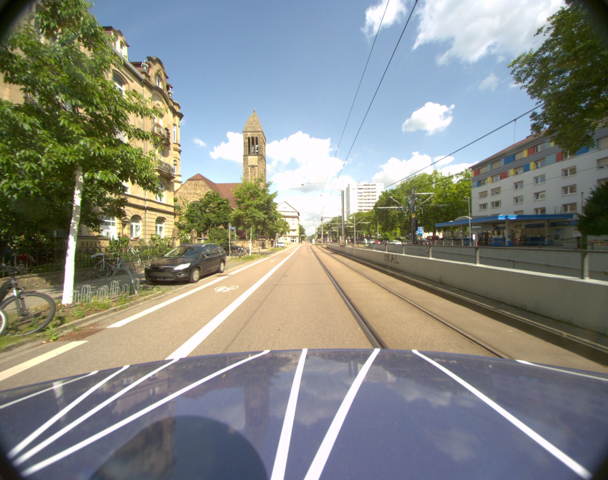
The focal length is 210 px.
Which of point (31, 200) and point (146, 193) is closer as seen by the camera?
point (31, 200)

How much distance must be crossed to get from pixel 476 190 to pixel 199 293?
6410 centimetres

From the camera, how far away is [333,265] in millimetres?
14031

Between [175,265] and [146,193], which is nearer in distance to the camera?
[146,193]

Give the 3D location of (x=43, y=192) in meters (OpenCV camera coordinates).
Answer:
(-7.24, -1.38, 5.91)

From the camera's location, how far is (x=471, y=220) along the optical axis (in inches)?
1518

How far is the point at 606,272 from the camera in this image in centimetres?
852

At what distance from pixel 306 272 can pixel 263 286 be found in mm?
3671

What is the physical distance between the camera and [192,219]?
133 ft

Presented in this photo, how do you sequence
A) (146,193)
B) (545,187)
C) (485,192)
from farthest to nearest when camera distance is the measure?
(485,192) → (545,187) → (146,193)

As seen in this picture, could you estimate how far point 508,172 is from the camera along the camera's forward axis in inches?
1687

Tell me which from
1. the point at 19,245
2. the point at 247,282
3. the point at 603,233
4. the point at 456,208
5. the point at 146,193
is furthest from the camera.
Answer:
the point at 456,208

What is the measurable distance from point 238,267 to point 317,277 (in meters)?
6.77

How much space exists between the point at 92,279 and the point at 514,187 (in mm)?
61039

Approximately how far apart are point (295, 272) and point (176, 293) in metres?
5.73

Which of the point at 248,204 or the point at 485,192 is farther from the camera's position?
the point at 485,192

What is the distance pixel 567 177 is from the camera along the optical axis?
33.3 meters

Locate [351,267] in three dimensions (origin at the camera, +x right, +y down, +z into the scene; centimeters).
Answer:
(283, 153, 1318)

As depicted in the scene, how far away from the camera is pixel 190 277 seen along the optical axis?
320 inches

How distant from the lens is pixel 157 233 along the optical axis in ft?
70.0

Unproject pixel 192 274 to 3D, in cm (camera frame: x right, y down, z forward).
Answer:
(-439, 125, 831)

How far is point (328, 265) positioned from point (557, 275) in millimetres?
11168

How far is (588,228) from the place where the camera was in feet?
63.7
